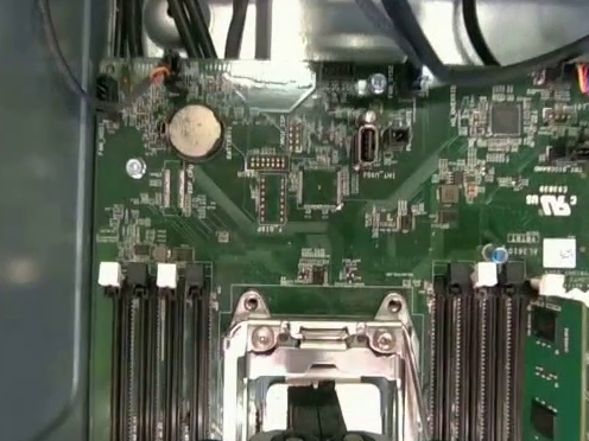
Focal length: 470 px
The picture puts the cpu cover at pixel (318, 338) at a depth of 17.9cm.
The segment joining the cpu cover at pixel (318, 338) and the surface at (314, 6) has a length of 13.8cm.
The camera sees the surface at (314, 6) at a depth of 20.0cm.
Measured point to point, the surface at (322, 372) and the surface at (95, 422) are 8.9cm apart.
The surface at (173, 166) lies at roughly 18.4cm from the camera.
